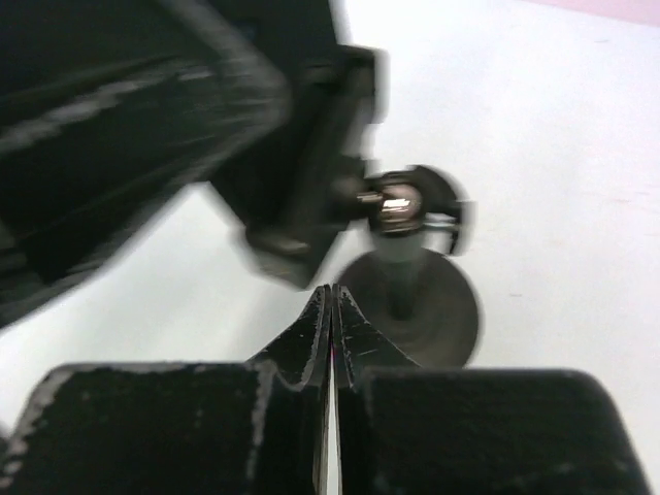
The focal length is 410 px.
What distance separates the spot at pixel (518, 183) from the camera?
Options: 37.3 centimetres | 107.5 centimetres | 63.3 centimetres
37.3 centimetres
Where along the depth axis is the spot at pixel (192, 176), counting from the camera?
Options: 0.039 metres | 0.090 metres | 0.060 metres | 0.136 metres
0.090 metres
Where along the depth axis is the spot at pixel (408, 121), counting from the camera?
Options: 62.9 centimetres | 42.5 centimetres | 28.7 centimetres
42.5 centimetres
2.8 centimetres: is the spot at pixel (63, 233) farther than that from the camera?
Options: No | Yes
Yes
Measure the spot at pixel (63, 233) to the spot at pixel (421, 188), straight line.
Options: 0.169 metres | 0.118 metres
0.118 metres
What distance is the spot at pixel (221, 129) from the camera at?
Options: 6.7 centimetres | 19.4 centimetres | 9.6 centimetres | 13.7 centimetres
9.6 centimetres
